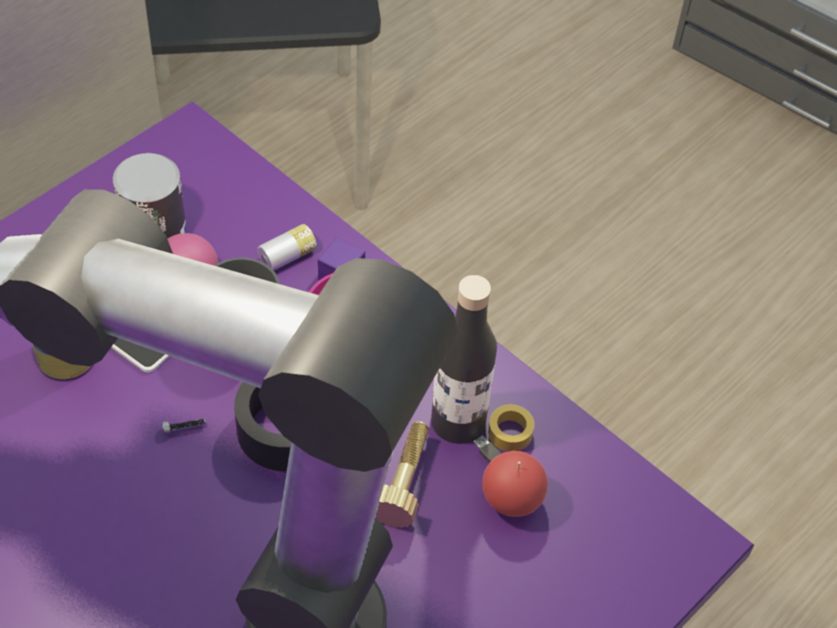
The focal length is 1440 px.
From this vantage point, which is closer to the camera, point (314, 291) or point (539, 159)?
point (314, 291)

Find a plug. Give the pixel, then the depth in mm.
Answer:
(487,449), 1527 mm

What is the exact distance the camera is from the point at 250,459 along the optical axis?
1514 mm

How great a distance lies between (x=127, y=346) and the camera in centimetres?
158.7

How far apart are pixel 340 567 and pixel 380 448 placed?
0.869 feet

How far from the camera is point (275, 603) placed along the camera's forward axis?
125.3cm

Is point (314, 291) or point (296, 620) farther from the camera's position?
point (314, 291)

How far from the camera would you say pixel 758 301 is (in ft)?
8.969

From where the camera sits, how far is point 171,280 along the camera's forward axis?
3.630 ft

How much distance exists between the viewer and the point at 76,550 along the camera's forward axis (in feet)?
4.727

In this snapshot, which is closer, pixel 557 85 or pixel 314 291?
pixel 314 291

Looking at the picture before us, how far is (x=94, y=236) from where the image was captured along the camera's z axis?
3.891 ft

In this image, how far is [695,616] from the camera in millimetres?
2326

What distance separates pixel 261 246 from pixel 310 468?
612 millimetres

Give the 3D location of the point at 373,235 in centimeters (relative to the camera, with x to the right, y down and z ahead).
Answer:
(-8.7, -15.2, 278.9)

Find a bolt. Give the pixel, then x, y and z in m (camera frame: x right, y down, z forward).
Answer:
[180, 425], at (-0.253, 0.118, 1.525)

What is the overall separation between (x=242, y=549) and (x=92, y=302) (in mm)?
393

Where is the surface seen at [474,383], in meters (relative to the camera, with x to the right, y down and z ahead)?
(0.057, 0.071, 1.451)

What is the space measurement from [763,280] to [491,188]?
563 mm
